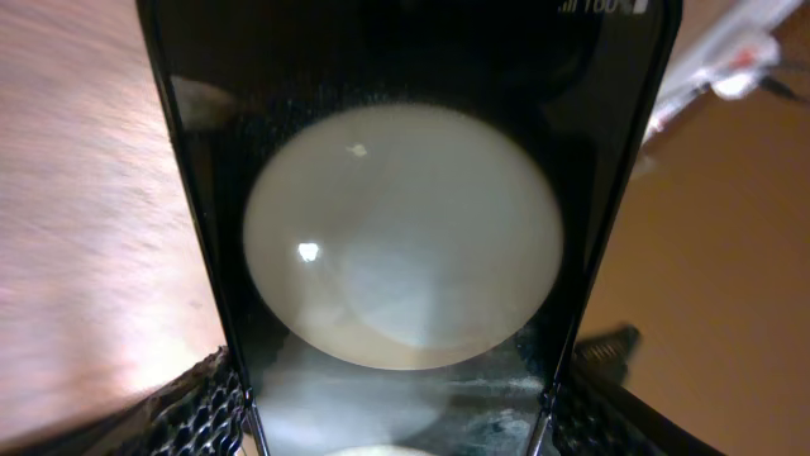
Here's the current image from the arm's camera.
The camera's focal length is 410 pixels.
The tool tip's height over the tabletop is 0.105 m.
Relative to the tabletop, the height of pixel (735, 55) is 0.037 m.
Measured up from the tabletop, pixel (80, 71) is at 0.000 m.
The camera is 0.115 m above the tabletop.
